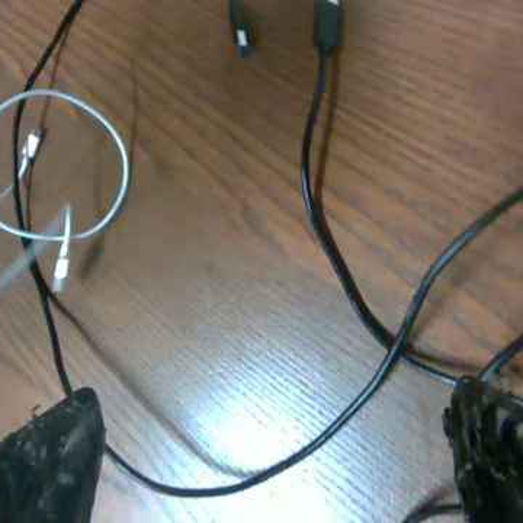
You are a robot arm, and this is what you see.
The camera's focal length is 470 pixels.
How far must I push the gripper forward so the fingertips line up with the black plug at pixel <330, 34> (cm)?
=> roughly 23.7 cm
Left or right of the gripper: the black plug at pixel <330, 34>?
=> right
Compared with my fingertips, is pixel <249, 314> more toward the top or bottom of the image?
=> top
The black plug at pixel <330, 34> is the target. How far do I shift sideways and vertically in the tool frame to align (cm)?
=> right by 3.8 cm and up by 7.7 cm
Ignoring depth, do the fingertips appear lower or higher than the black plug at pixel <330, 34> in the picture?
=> lower
